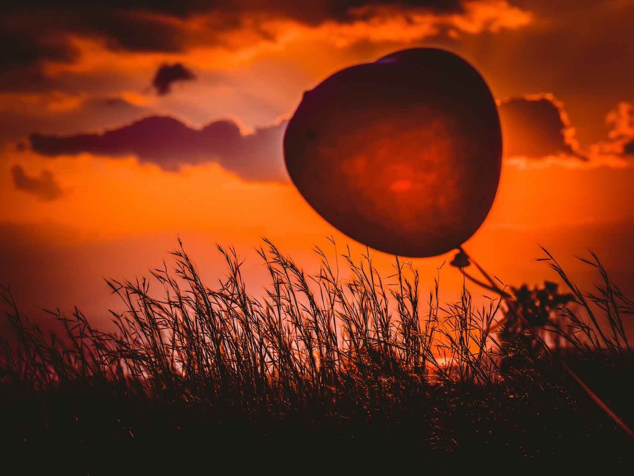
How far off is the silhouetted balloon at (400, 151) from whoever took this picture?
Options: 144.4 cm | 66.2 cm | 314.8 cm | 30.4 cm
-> 66.2 cm
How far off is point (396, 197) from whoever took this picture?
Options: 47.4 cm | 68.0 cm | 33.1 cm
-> 68.0 cm
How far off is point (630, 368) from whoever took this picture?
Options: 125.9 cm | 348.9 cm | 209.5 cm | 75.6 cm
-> 75.6 cm
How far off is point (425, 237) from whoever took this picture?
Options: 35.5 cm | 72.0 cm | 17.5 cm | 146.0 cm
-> 72.0 cm
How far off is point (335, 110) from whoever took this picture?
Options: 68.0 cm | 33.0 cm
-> 68.0 cm
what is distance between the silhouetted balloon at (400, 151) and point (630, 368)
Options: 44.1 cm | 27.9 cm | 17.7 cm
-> 44.1 cm
